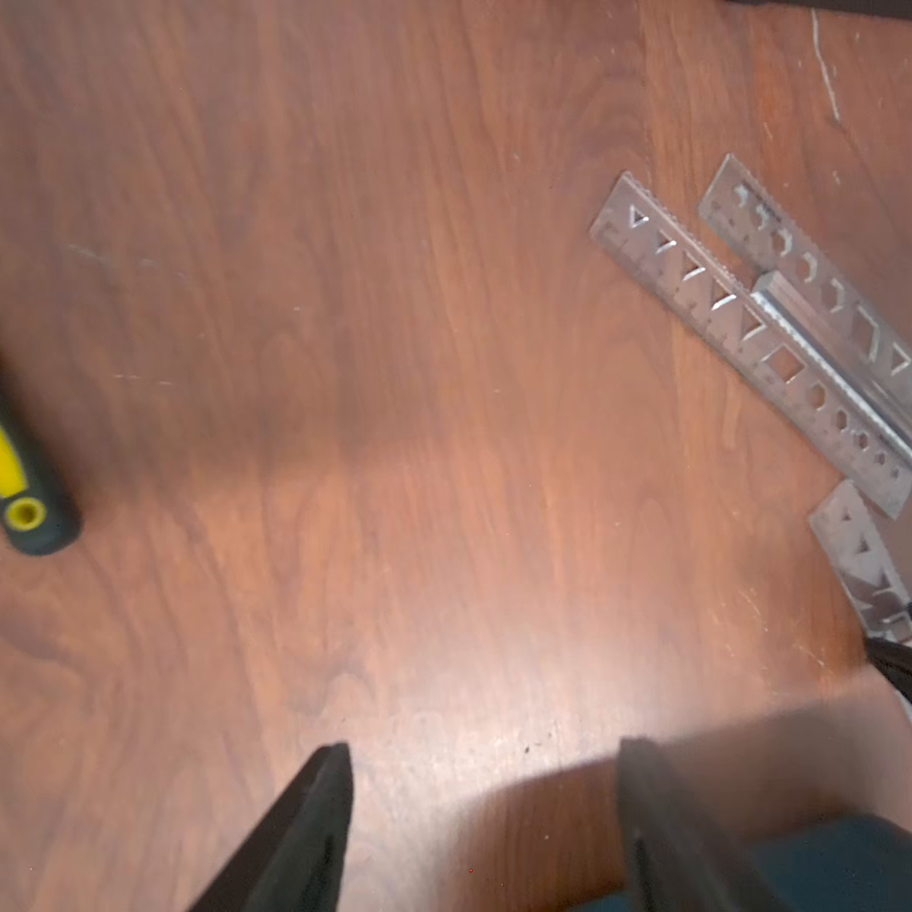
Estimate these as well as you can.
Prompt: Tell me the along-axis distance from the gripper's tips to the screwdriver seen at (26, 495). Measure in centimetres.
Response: Around 6.2 centimetres forward.

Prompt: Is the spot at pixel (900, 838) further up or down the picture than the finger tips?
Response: The spot at pixel (900, 838) is further down in the picture.

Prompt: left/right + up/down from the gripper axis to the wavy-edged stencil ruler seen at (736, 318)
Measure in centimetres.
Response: Aligning the claw with the wavy-edged stencil ruler seen at (736, 318) in the tool frame takes 11.1 centimetres right and 3.9 centimetres up.

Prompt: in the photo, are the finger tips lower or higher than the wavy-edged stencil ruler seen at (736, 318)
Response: The finger tips are lower in the photo.

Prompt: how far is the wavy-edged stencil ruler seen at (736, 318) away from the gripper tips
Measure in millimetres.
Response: Distance is 207 millimetres.

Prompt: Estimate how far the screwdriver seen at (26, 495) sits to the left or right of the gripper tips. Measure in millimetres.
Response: Roughly 130 millimetres left for the screwdriver seen at (26, 495).

